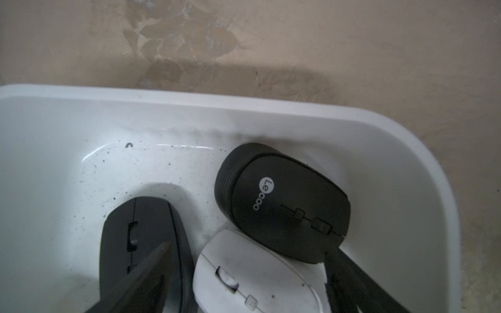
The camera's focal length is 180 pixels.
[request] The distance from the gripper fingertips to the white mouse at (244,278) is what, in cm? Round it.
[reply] 3 cm
